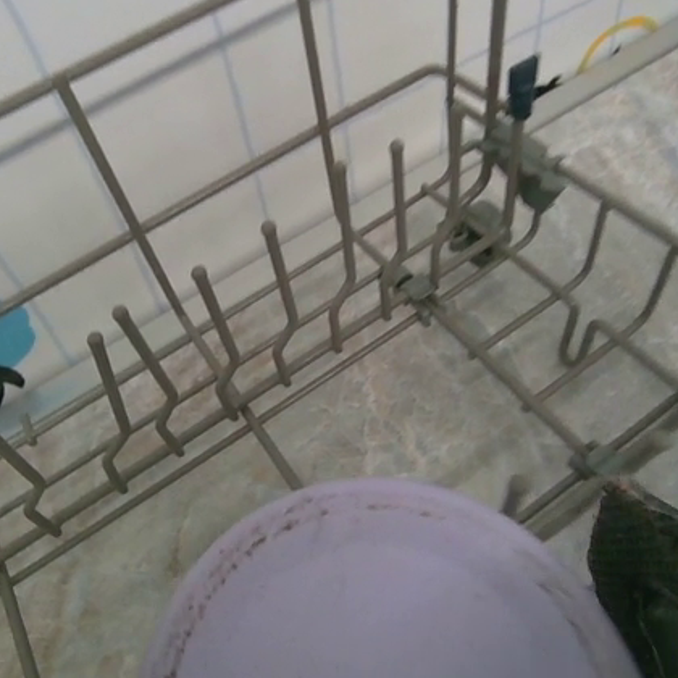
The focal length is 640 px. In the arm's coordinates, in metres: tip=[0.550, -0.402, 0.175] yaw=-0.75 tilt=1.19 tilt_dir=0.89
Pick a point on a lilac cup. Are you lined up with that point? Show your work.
Lilac cup: at (389, 599)
Where the gripper would land if it went straight down: (291, 521)
Gap right in the picture ≈ 0.014 m
Gap up in the picture ≈ -0.015 m
Picture right, in the arm's axes = (cos(yaw), sin(yaw)) = (cos(-0.75), sin(-0.75)) = (0.732, -0.682)
Picture up, in the arm's axes = (-sin(yaw), cos(yaw)) = (0.682, 0.732)
Move = gap right · picture right + gap up · picture up = 0.014 · (0.732, -0.682) + (-0.015) · (0.682, 0.732) = (0.000, -0.021) m
Target = tip + move = (0.550, -0.402) + (0.000, -0.021) = (0.550, -0.423) m
Distance to move = √(0.000² + (-0.021)²) = 0.021 m
Lined up (within 0.02 m)? 0.021 ≥ 0.02, so no
